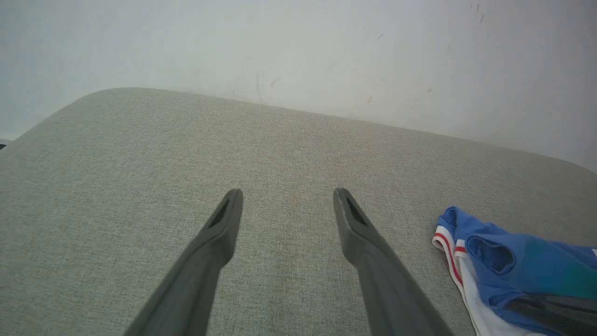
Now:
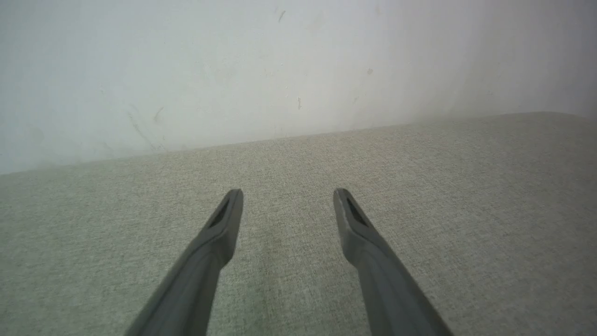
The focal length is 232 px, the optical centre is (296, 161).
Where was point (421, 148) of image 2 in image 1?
[445, 148]
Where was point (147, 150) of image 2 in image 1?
[257, 103]
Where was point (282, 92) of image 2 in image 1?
[360, 88]
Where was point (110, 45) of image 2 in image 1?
[265, 30]
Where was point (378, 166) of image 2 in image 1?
[413, 148]
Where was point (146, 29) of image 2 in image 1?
[290, 26]
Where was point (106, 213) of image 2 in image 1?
[267, 127]
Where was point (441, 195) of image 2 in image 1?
[445, 170]
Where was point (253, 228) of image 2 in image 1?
[342, 153]
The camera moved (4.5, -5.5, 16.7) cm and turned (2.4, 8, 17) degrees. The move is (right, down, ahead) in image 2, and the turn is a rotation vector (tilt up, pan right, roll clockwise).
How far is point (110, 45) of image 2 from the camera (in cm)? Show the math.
Match in image 1: (265, 30)
Lens distortion: too large to triangulate
Depth by eye: about 29.5 cm
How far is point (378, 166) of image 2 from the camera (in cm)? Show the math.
Match in image 1: (413, 148)
Lens distortion: small
Without the rotation = (413, 148) rotated by (-2.4, -8, -17) degrees = (368, 131)
Disparity in y = 131 - 166 = -35 px
Pixels from centre = 131 - 161 = -30 px
Depth = (focal length * move down - pixels from centre * move ahead) / disparity = (232 * (-5.5) - (-30) * 16.7) / (-35) = (-1276 - (-501)) / (-35) = -775 / (-35) = 22.1 cm
